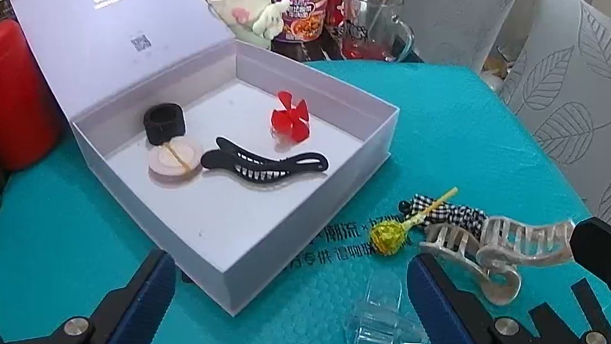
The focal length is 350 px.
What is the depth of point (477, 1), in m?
0.646
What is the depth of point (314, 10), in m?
0.522
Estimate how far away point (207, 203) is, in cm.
29.0
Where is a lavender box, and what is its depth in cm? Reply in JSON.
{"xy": [120, 35], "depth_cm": 33.4}
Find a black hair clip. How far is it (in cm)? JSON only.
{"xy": [250, 166], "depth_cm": 29.8}
